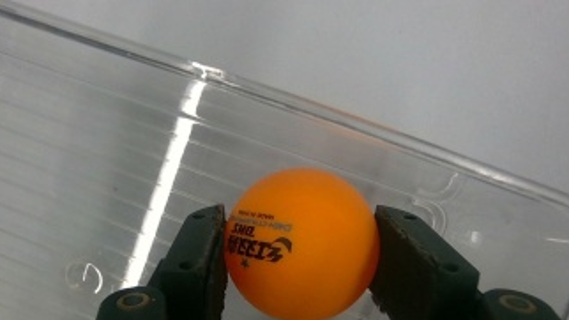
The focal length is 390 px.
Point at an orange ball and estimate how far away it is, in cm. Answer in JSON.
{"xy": [301, 234], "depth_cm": 7.4}
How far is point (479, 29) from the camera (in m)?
0.140
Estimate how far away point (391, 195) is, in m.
0.148
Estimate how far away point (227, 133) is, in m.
0.153
